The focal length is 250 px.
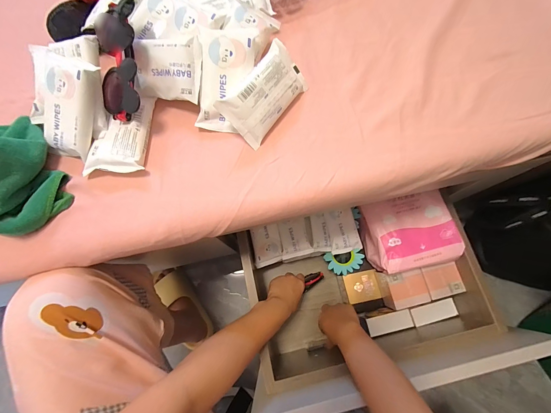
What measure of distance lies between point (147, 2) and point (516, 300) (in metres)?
1.02

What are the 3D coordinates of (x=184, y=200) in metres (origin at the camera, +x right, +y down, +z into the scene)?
(-0.107, -0.007, 0.298)

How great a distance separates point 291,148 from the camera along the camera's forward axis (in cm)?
31.3

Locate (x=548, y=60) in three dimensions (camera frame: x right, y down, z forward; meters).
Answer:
(0.346, -0.185, 0.320)

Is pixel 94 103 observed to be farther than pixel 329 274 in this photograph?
No

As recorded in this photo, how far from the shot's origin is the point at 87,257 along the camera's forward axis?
294 millimetres

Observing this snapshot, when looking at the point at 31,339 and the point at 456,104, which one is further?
the point at 456,104

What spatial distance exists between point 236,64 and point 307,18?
164 millimetres

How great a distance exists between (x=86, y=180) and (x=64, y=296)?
13.2 cm

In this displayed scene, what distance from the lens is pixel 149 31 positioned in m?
0.31

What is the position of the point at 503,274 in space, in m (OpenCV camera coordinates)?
(0.611, 0.184, 0.678)

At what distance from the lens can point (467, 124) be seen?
309 millimetres

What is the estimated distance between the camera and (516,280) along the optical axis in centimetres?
66.6

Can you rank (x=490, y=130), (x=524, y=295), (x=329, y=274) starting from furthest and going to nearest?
(x=524, y=295) > (x=329, y=274) > (x=490, y=130)

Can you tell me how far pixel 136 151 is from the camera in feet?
0.96

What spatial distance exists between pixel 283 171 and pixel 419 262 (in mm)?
346

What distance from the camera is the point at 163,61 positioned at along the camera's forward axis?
29.3 centimetres

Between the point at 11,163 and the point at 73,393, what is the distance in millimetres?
250

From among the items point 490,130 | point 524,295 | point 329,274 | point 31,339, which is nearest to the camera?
point 31,339

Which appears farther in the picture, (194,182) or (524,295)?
(524,295)

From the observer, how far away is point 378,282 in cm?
55.2

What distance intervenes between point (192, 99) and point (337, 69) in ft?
0.65

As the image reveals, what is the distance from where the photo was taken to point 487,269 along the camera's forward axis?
0.70 m
